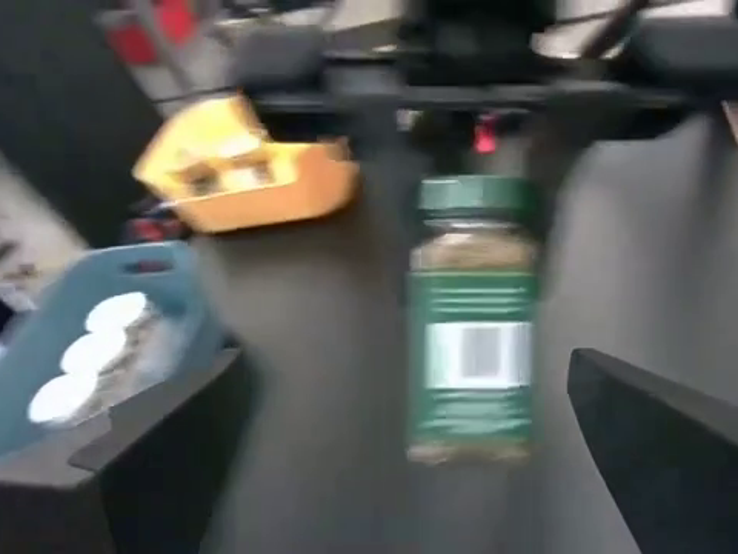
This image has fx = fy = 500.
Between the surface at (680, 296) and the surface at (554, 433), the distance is 6.9 inches.
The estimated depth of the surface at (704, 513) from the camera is 2.7 inches.
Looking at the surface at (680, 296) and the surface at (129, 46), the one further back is the surface at (129, 46).
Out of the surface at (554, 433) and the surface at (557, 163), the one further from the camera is the surface at (554, 433).
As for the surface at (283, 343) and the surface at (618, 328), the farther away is the surface at (283, 343).
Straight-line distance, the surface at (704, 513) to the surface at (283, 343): 19.7 inches.
